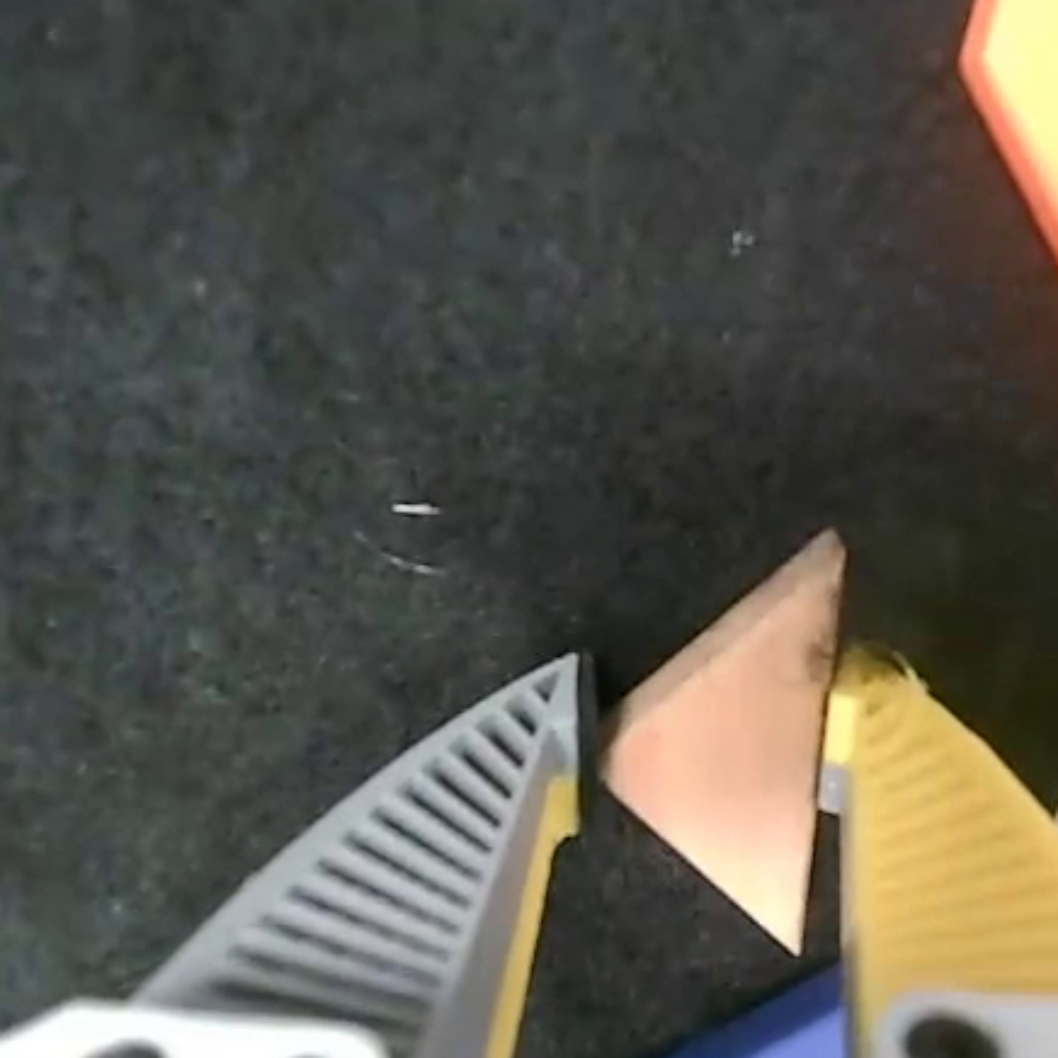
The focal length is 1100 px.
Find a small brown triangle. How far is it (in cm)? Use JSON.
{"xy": [743, 758], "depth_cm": 11.5}
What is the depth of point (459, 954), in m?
0.084
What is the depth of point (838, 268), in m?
0.104
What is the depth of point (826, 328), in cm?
10.6
